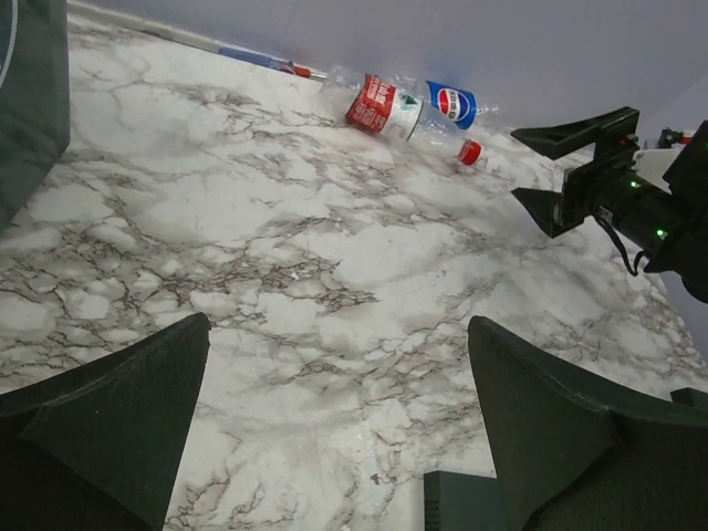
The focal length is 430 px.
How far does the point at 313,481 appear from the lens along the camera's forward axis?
341 mm

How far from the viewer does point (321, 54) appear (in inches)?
23.32

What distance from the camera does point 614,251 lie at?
0.70 metres

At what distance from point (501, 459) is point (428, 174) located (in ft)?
1.68

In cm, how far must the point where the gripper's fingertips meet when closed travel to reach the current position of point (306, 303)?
27.0

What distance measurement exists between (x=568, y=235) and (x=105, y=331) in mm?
624

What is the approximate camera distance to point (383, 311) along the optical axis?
44.9cm

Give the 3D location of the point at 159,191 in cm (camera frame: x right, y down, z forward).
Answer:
(-18.7, -7.5, 40.7)

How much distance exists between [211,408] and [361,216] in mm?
265

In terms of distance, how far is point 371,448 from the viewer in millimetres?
374

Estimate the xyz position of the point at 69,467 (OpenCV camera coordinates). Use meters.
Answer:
(-0.051, 0.035, 0.076)

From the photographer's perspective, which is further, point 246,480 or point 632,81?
point 632,81

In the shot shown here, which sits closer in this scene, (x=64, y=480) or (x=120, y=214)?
(x=64, y=480)

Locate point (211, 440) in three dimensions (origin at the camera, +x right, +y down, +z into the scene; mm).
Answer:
(-110, 128, 325)

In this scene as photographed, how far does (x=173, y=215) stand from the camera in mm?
401

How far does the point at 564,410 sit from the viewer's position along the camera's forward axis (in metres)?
0.08

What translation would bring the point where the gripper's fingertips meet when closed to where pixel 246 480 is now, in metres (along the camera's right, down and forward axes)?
(-0.077, 0.138, 0.173)

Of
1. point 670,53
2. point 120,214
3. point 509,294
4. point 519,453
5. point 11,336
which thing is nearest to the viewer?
point 519,453

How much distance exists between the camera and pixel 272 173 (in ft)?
1.56

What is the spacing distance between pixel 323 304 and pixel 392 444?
0.466 ft

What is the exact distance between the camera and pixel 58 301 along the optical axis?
0.33 metres

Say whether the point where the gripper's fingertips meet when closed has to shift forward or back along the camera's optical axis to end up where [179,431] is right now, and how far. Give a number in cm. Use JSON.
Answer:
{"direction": "back", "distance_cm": 2.5}

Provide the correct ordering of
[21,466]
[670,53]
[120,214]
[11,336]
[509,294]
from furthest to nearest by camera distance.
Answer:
[670,53] > [509,294] > [120,214] > [11,336] > [21,466]

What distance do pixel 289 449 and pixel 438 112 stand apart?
0.48 meters

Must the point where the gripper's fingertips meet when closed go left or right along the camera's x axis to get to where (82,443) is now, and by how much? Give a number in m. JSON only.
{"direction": "left", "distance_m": 0.045}

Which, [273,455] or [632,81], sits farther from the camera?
[632,81]

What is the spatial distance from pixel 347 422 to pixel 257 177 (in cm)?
26.7
